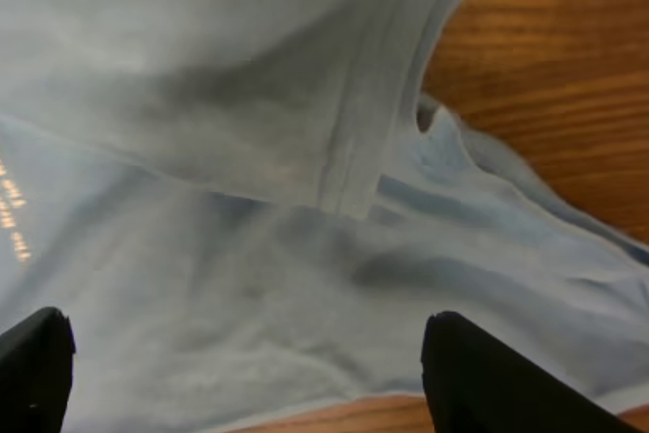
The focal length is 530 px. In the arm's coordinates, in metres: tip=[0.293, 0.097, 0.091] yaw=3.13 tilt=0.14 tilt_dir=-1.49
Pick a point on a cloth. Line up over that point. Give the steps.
Cloth: pixel (77, 48)
Spot straight below the gripper: (250, 161)
Offset right in the picture ≈ -0.060 m
Offset up in the picture ≈ 0.039 m
Picture right, in the arm's axes = (cos(yaw), sin(yaw)) = (cos(3.13), sin(3.13)) = (-1.000, 0.012)
Picture up, in the arm's axes = (-sin(yaw), cos(yaw)) = (-0.012, -1.000)
Move = offset right × picture right + offset up × picture up = -0.060 × (-1.000, 0.012) + 0.039 × (-0.012, -1.000) = (0.060, -0.040) m
New position = tip + move = (0.293, 0.097) + (0.060, -0.040) = (0.353, 0.057) m
Length of the move = √(0.060² + (-0.040)²) = 0.072 m
Lined up to begin with (within 0.02 m)? 0.072 ≥ 0.02, so no
